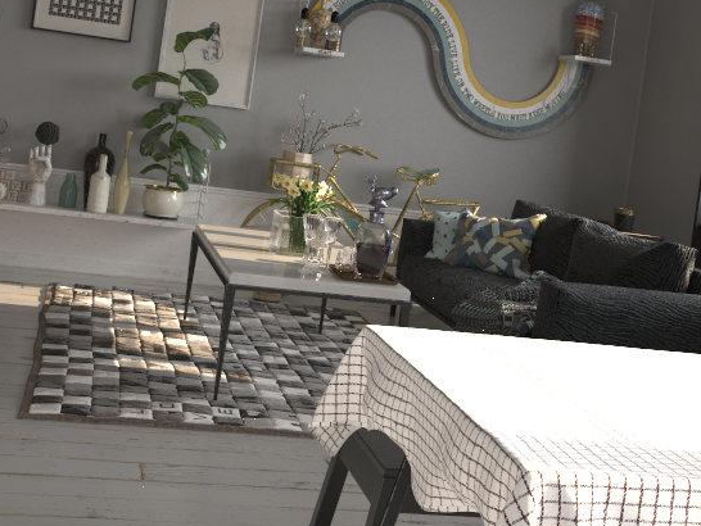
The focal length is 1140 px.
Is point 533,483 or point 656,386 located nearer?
point 533,483

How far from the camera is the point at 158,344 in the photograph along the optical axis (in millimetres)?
5160

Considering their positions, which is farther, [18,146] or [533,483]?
[18,146]

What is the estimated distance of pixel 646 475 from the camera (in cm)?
141

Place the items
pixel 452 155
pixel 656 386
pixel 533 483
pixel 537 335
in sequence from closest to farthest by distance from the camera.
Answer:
pixel 533 483 < pixel 656 386 < pixel 537 335 < pixel 452 155

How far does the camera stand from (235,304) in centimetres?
639

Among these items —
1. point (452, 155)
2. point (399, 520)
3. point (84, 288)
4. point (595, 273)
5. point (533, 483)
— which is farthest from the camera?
point (452, 155)

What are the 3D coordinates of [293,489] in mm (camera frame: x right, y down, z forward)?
(-174, 685, 3593)

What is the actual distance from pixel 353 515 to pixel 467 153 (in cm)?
416

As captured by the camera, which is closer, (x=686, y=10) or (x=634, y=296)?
(x=634, y=296)

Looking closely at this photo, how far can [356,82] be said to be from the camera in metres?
7.04

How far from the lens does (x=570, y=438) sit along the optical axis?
1540 mm

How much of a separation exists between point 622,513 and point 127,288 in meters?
5.37

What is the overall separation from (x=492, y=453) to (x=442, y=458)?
0.17 meters

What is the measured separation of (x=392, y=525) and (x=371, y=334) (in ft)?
1.19

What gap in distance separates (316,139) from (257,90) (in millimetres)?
479

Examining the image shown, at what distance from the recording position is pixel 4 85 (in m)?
6.58

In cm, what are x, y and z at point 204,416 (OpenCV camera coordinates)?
(-52, 54, 414)

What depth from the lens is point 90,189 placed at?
6526mm

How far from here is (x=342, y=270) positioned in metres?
4.71

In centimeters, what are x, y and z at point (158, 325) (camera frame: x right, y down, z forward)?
(-93, 30, 560)

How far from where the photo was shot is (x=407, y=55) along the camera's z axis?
7.09 meters

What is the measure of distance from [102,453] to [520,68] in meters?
4.46
